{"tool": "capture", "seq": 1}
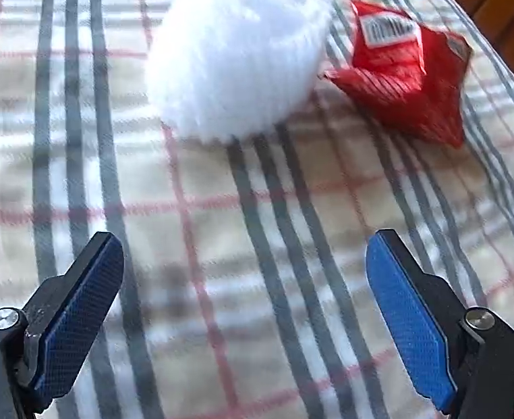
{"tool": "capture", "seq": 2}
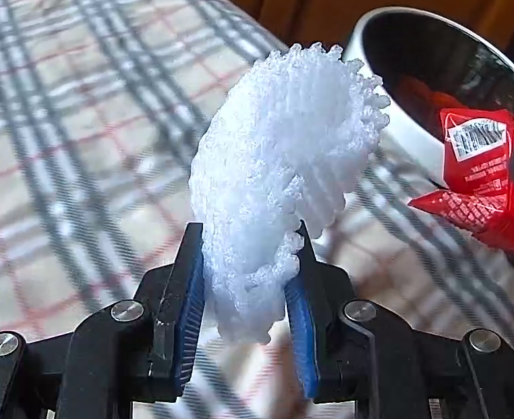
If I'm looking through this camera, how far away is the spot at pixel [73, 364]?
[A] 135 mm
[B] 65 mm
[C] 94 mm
B
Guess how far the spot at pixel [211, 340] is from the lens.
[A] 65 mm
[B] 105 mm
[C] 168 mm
C
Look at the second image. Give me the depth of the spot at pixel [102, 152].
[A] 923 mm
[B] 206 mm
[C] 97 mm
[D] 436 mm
B
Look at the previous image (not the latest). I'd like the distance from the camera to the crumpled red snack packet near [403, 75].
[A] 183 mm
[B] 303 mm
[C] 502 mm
A
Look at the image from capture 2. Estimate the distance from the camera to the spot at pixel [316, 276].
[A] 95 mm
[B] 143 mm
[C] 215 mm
A
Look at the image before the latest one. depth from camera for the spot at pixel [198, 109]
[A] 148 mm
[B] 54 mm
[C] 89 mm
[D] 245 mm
A
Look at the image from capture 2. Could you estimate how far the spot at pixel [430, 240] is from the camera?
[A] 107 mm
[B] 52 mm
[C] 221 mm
C
